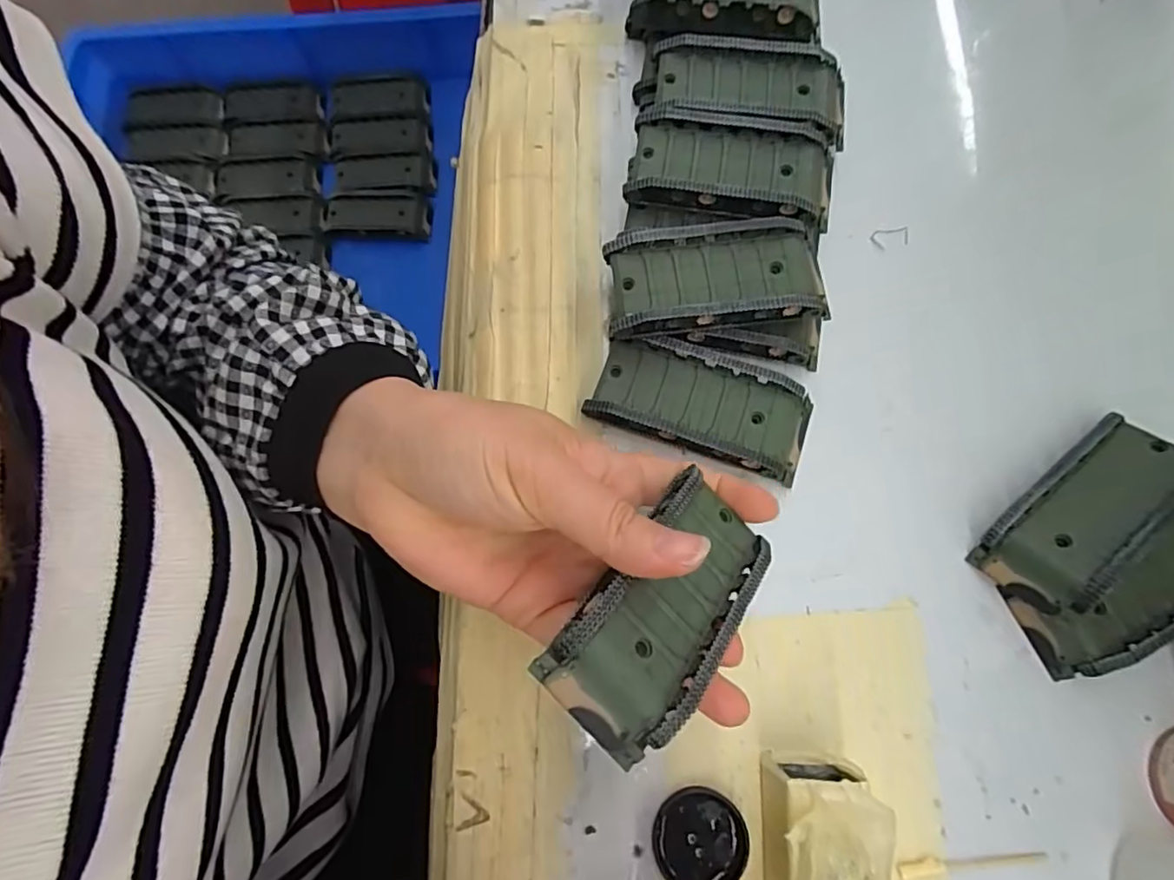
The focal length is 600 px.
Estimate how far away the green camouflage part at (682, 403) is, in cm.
26.8
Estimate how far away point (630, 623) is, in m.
0.186
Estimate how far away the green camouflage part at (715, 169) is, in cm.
29.2
